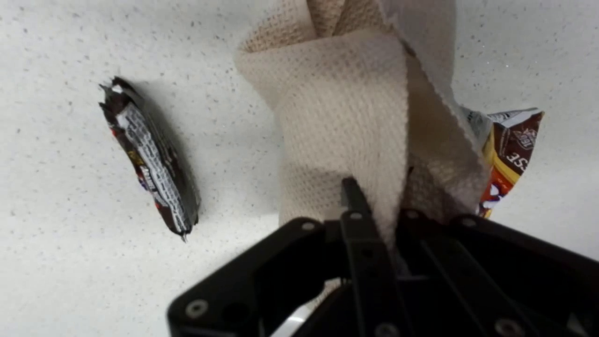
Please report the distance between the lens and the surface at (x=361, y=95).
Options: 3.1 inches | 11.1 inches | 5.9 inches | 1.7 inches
5.9 inches
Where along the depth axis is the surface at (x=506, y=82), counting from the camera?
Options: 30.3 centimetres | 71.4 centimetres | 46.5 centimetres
30.3 centimetres
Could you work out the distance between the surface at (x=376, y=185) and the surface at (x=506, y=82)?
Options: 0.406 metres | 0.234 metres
0.234 metres
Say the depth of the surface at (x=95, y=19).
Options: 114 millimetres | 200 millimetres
200 millimetres
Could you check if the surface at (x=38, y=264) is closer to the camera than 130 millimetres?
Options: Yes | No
No
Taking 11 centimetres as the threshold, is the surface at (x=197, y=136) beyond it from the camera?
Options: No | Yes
Yes
